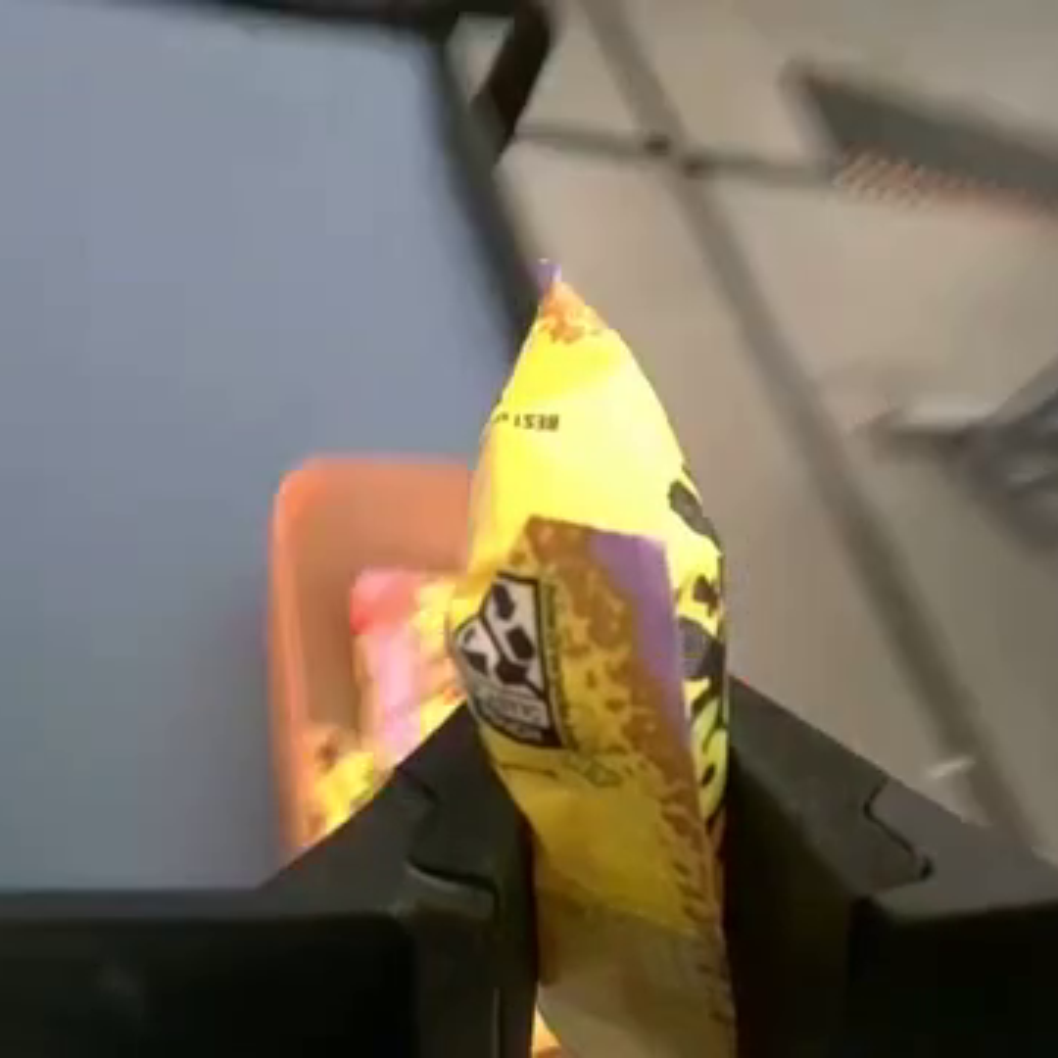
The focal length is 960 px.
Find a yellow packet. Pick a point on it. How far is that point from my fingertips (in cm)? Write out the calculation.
Where the fingertips would meet: at (614, 696), depth ≈ 10.9 cm
Yellow packet: at (589, 589), depth ≈ 6.7 cm
Forward = object depth − fingertip depth = 6.7 − 10.9 = -4.2 cm
Right of the fingertips ≈ -0.6 cm
Down from the fingertips ≈ -1.5 cm
Straight-line distance = √(forward² + right² + down²) = √((-4.2)² + (-0.6)² + (-1.5)²) = 4.5 cm
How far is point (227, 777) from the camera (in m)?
0.308
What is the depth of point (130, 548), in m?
0.334
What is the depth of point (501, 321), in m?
0.458
